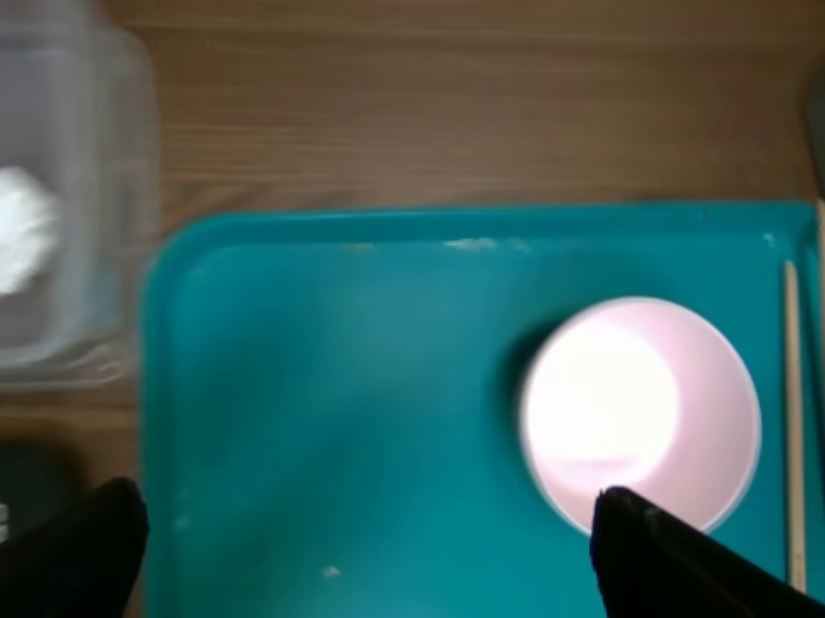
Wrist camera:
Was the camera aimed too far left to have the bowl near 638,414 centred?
yes
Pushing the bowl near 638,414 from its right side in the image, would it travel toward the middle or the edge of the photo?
the middle
